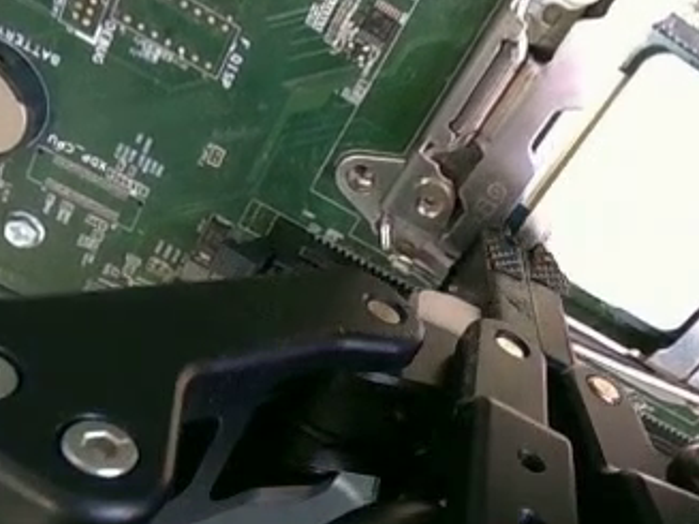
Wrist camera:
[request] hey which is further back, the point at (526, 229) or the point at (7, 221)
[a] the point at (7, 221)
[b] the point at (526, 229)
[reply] a
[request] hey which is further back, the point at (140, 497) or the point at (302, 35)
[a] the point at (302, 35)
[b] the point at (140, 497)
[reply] a
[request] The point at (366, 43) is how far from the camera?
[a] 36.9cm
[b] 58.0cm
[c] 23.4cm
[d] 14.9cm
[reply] d
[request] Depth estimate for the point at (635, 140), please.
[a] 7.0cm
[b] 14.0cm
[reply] b
